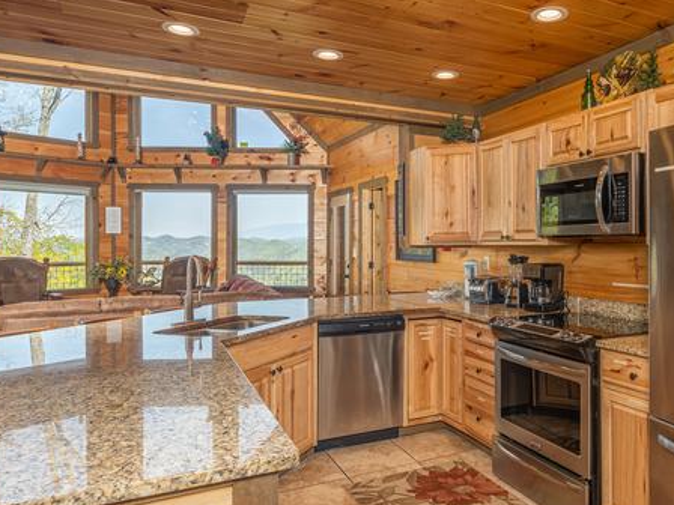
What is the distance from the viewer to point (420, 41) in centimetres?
340

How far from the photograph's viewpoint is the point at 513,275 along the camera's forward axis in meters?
3.76

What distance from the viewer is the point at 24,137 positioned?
8.06m

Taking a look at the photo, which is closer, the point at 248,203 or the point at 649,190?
the point at 649,190

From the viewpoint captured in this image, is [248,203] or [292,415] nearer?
[292,415]

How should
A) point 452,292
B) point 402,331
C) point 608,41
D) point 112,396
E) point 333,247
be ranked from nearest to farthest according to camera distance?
point 112,396 < point 608,41 < point 402,331 < point 452,292 < point 333,247

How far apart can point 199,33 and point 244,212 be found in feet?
18.4

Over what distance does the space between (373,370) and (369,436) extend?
49 cm

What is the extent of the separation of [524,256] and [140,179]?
6.81 meters

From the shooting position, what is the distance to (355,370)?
3.70m

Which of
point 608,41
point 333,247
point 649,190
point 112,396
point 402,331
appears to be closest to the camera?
point 112,396

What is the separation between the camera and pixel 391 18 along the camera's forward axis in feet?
10.1

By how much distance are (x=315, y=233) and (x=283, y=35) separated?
5.35m

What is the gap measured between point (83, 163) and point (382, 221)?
4.68 metres

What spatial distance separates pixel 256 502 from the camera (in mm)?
1084

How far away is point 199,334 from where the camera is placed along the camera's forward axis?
2792mm

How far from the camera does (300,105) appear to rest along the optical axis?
4.65 metres

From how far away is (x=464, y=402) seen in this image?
3.61 m

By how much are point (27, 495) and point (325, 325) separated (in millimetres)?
2683

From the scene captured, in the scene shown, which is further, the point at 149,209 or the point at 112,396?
the point at 149,209

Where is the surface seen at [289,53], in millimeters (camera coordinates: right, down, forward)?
(-291, -1366, 3771)

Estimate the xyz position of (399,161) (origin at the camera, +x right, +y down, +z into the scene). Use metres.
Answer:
(0.64, -0.89, 5.17)

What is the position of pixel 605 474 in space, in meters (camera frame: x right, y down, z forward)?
(1.28, 1.06, 2.35)
